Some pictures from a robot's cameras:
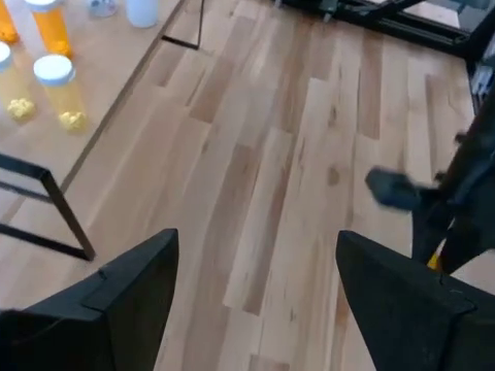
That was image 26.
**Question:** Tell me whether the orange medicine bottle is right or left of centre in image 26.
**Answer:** Left

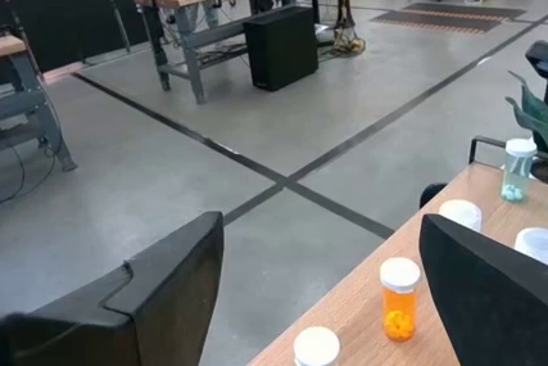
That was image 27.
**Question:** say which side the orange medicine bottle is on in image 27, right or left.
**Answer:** Right

